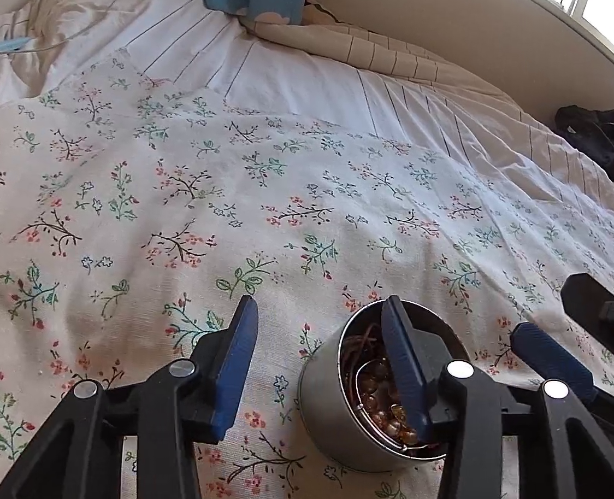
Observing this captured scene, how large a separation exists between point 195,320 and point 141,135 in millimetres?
205

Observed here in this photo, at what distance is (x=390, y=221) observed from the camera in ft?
1.045

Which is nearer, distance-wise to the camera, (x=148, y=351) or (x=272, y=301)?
(x=148, y=351)

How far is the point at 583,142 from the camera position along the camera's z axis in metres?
0.677

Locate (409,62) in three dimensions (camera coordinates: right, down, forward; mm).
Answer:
(244, -442, 685)

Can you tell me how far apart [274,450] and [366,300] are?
5.11 inches

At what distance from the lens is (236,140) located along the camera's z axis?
0.359 meters

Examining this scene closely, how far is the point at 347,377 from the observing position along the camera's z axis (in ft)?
0.581

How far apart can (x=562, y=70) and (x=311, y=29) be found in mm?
866

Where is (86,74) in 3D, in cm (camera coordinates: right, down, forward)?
(-29.7, -22.3, 33.2)

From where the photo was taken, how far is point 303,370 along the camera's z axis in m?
0.194

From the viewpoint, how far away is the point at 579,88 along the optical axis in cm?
78.9

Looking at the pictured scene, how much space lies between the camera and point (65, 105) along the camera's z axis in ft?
0.985

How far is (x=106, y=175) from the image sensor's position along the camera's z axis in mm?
234

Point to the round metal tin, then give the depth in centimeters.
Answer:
[325, 403], 15.6 centimeters

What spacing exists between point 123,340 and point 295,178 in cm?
22.7

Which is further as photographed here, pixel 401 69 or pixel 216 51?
pixel 401 69

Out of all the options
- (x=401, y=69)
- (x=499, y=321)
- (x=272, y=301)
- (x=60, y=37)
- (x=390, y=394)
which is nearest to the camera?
(x=390, y=394)
